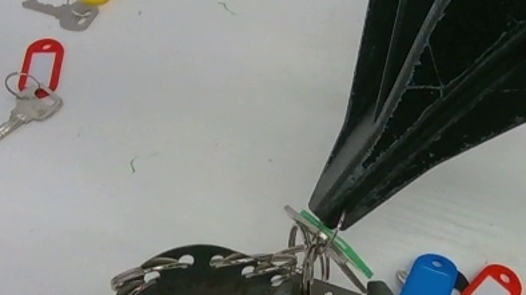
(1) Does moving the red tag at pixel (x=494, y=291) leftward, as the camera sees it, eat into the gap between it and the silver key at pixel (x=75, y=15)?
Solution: yes
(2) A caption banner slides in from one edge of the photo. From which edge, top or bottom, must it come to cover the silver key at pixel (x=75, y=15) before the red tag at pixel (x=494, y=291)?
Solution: top
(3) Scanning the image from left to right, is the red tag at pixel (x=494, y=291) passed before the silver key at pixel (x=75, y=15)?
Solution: no
